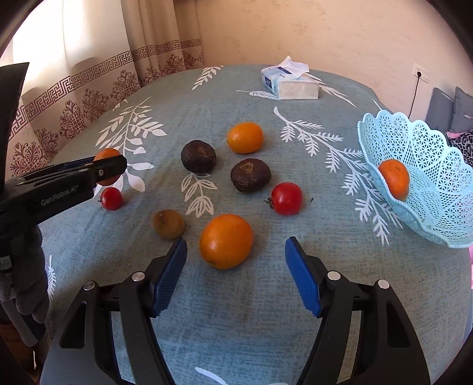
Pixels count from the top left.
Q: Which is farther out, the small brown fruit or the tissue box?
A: the tissue box
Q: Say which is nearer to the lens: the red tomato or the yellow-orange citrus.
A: the yellow-orange citrus
